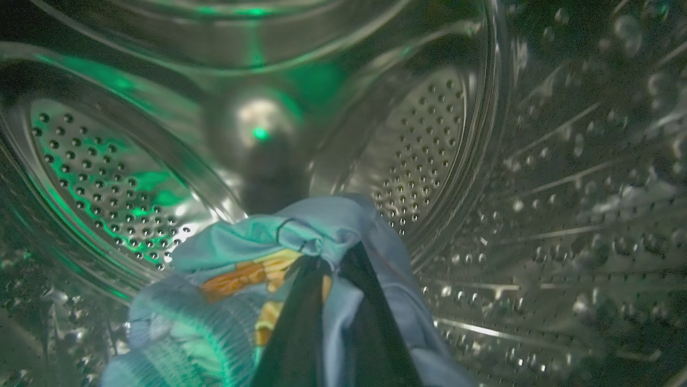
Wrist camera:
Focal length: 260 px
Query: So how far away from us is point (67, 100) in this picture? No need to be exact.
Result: 22 cm
